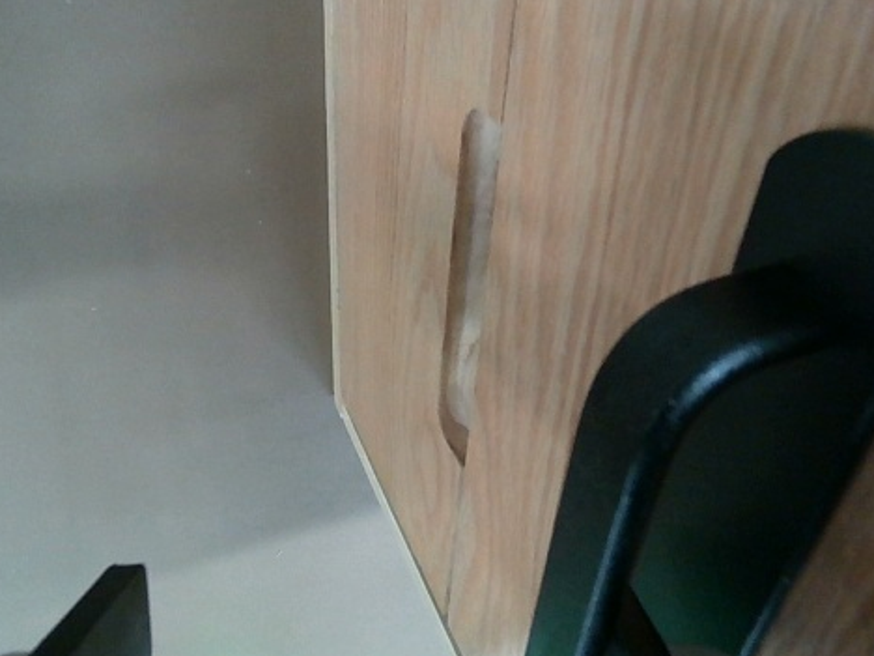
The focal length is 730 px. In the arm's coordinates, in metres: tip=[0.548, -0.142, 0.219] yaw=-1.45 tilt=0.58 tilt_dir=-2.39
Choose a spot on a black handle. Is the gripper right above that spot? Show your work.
Black handle: at (703, 462)
Spot straight below the gripper: (206, 162)
Offset right in the image ≈ 0.055 m
Offset up in the image ≈ 0.039 m (measured in the arm's xy plane; from this camera angle, the point appears below the landing spot)
Image right, in the arm's axes = (cos(yaw), sin(yaw)) = (cos(-1.45), sin(-1.45)) = (0.121, -0.993)
Image up, in the arm's axes = (-sin(yaw), cos(yaw)) = (0.993, 0.121)
Move = offset right × image right + offset up × image up = 0.055 × (0.121, -0.993) + 0.039 × (0.993, 0.121) = (0.045, -0.050) m
Target = tip + move = (0.548, -0.142) + (0.045, -0.050) = (0.593, -0.192) m
Length of the move = √(0.045² + (-0.050)²) = 0.067 m
Lined up (within 0.02 m)? 0.067 ≥ 0.02, so no
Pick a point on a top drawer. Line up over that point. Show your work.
Top drawer: at (703, 71)
Spot straight below the gripper: (206, 162)
Offset right in the image ≈ 0.063 m
Offset up in the image ≈ 0.099 m
Image right, in the arm's axes = (cos(yaw), sin(yaw)) = (cos(-1.45), sin(-1.45)) = (0.121, -0.993)
Image up, in the arm's axes = (-sin(yaw), cos(yaw)) = (0.993, 0.121)
Move = offset right × image right + offset up × image up = 0.063 × (0.121, -0.993) + 0.099 × (0.993, 0.121) = (0.106, -0.051) m
Target = tip + move = (0.548, -0.142) + (0.106, -0.051) = (0.654, -0.193) m
Length of the move = √(0.106² + (-0.051)²) = 0.118 m
Lined up to begin with (within 0.02 m)? 0.118 ≥ 0.02, so no
